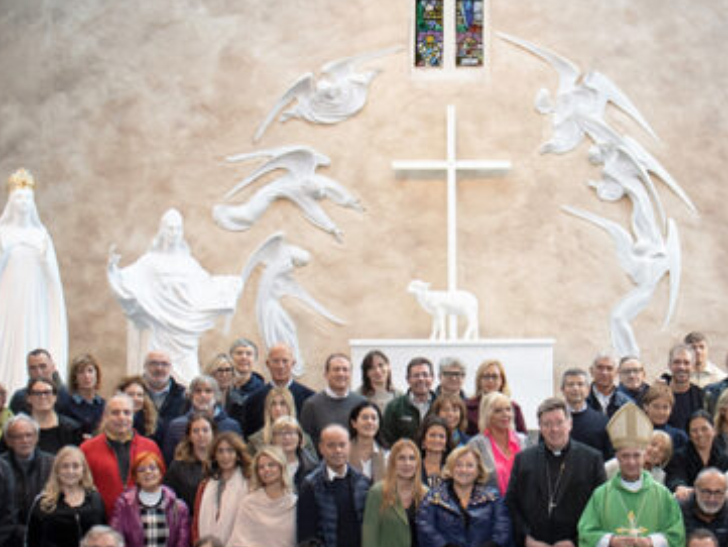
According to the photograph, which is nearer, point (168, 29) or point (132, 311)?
point (132, 311)

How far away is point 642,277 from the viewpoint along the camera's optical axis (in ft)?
35.9

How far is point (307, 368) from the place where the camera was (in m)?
11.1

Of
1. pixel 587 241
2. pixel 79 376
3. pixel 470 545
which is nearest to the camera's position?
pixel 470 545

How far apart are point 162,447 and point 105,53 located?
21.6 feet

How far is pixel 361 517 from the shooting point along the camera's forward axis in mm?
5136

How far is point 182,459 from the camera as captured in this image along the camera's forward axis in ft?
18.2

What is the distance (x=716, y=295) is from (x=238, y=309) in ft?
14.0

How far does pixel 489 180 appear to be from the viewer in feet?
36.9

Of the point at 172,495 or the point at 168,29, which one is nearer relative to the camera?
the point at 172,495

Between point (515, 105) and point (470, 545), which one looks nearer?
point (470, 545)

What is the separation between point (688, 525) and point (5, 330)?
519 centimetres

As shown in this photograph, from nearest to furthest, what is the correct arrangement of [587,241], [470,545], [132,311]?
[470,545]
[132,311]
[587,241]

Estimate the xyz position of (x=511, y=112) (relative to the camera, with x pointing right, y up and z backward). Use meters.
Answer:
(1.35, 1.48, -11.35)

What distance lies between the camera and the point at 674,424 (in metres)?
6.10

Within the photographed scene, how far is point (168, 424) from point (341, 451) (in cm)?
115

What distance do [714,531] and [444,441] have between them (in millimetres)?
1159

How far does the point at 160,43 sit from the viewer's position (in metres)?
11.7

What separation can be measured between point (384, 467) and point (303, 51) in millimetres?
6737

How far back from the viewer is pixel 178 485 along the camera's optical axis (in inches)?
217

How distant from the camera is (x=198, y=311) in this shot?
9.45 metres

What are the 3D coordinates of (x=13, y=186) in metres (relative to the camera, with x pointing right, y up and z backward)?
(-2.42, 0.60, -8.91)

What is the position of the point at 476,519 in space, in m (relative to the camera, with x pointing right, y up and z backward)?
(0.46, -1.00, -4.99)
